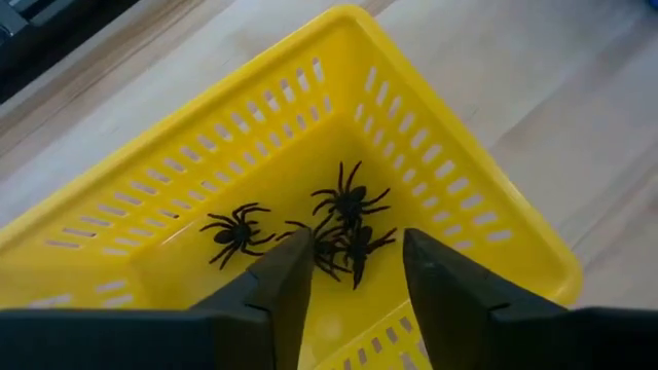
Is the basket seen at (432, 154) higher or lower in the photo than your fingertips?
Higher
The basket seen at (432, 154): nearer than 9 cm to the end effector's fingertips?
Yes
